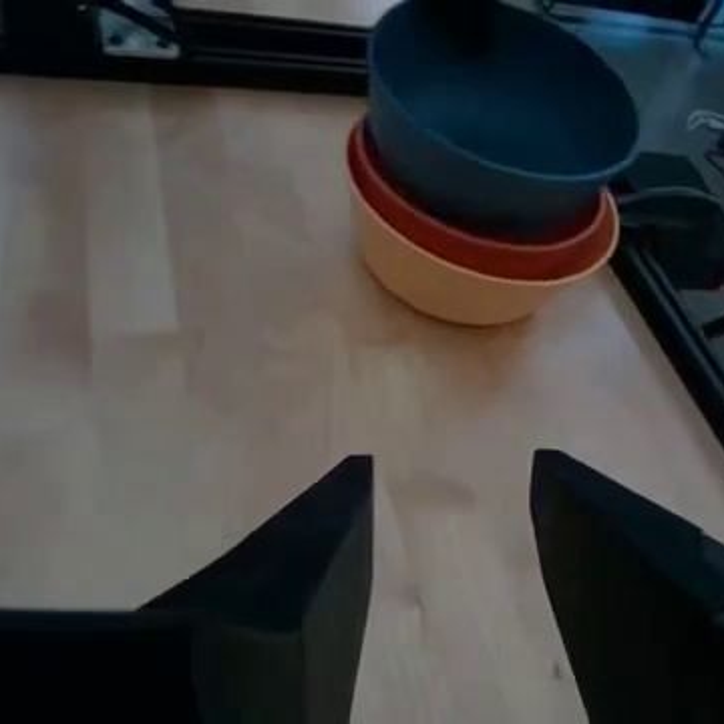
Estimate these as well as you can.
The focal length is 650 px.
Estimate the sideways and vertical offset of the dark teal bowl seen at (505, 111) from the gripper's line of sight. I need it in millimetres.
62 mm to the right, 62 mm up

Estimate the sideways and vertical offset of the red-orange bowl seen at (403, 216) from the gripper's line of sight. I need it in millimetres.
2 mm to the left, 7 mm up

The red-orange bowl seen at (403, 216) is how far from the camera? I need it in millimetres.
357 mm

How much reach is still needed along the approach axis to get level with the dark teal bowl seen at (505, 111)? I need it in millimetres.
336 mm

